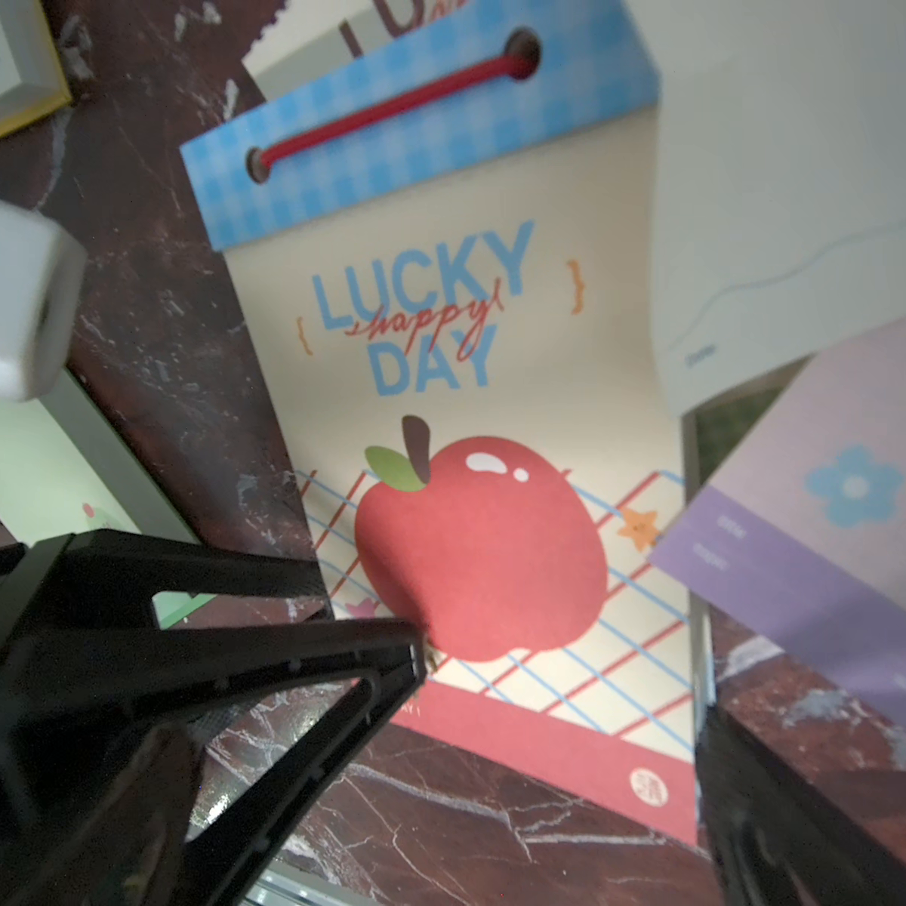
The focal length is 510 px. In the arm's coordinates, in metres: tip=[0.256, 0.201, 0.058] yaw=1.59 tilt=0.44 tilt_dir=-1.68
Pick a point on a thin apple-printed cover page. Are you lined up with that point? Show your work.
Thin apple-printed cover page: at (449, 309)
Spot straight below the gripper: (502, 613)
Error right in the picture ~ -0.012 m
Error up in the picture ~ 0.068 m
Picture right, in the arm's axes = (cos(yaw), sin(yaw)) = (cos(1.59), sin(1.59)) = (-0.019, 1.000)
Picture up, in the arm's axes = (-sin(yaw), cos(yaw)) = (-1.000, -0.019)
Move = error right * picture right + error up * picture up = -0.012 * (-0.019, 1.000) + 0.068 * (-1.000, -0.019) = (-0.068, -0.013) m
Goal = tip + move = (0.256, 0.201) + (-0.068, -0.013) = (0.188, 0.188) m
Distance to move = sqrt((-0.068)**2 + (-0.013)**2) = 0.069 m
Lined up (within 0.02 m)? 0.069 >= 0.02, so no
